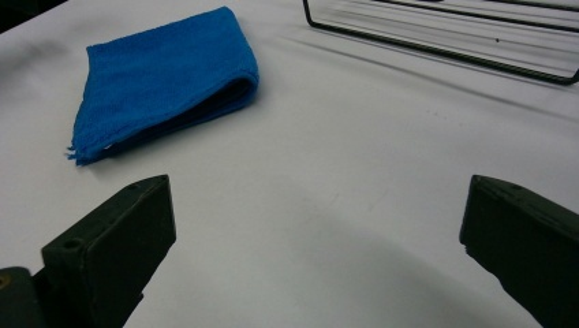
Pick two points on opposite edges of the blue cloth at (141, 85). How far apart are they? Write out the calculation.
Actual size ≈ 15.0 cm
Edges: (79, 108), (248, 47)
Apparent size = √((248 - 79)² + (108 - 47)²) = 180 px
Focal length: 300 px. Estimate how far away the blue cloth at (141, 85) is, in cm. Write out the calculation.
Depth = focal length · actual size / apparent size = 300 · 15.0 / 180 = 25.0 cm
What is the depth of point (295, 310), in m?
0.130
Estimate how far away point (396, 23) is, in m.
0.250
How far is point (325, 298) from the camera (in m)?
0.131
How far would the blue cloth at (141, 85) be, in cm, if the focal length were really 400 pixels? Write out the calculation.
Depth = focal length · actual size / apparent size = 400 · 15.0 / 180 = 33.3 cm
